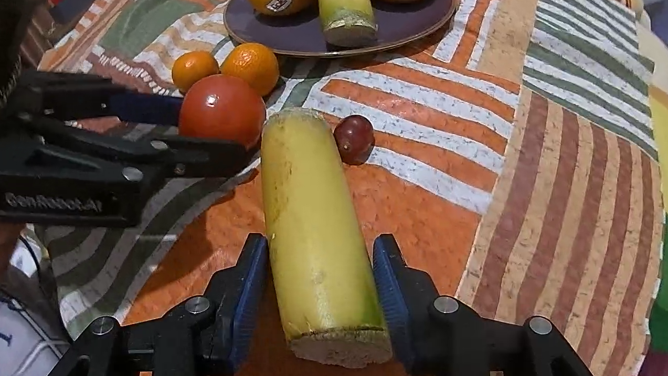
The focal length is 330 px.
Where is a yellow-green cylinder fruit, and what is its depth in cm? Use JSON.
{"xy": [331, 313], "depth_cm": 8.8}
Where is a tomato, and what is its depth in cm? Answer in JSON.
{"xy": [220, 107], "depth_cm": 14.9}
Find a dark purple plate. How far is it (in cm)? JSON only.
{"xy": [401, 24], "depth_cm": 21.4}
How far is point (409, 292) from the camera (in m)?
0.083
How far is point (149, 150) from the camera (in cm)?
11.0
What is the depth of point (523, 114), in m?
0.161
